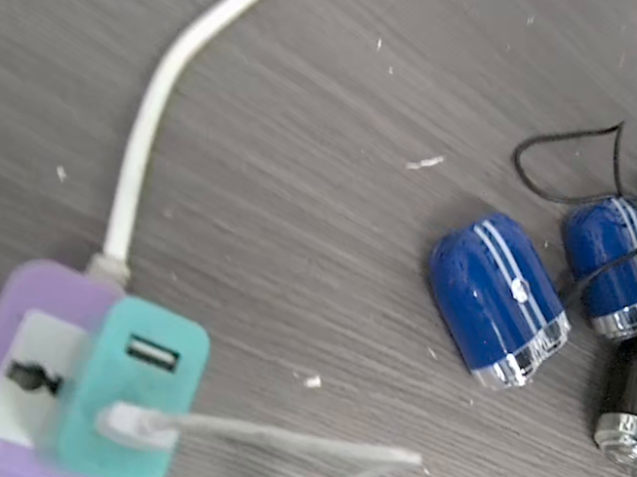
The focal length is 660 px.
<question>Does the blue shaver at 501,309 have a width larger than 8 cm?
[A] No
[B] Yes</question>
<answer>A</answer>
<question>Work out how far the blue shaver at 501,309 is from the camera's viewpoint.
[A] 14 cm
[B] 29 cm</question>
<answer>B</answer>
